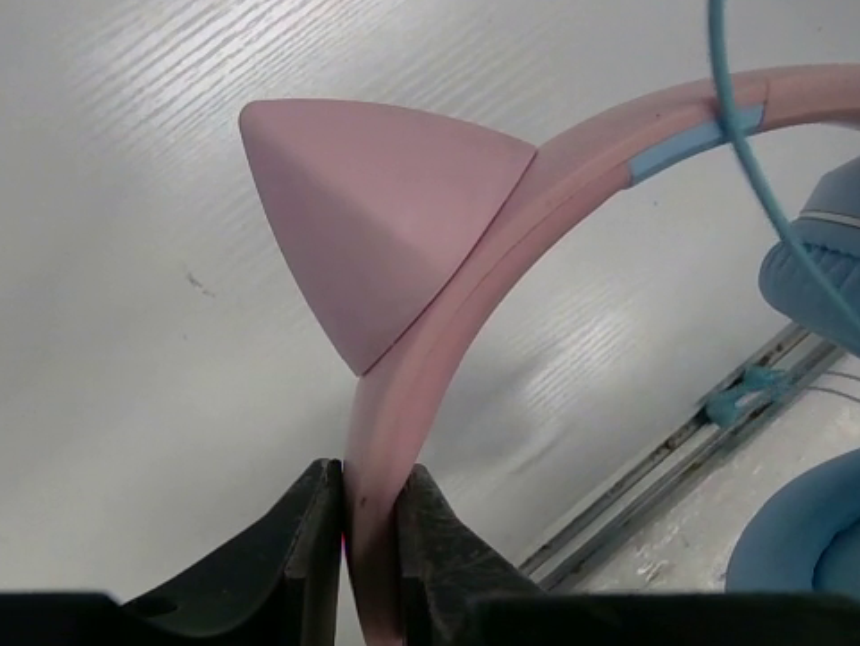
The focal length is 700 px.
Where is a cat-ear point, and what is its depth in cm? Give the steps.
Position in the image: (365, 210)
Endpoints: (256, 100), (455, 269)
Apparent size = √((455 - 256)² + (269 - 100)²) = 261 px
Real size ≈ 4.5 cm
Depth = focal length · real size / apparent size = 700 · 4.5 / 261 = 12.1 cm
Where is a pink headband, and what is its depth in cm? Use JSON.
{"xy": [535, 192], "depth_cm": 11.4}
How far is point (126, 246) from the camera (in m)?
0.279
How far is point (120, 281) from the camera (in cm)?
28.0
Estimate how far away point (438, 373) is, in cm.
12.0
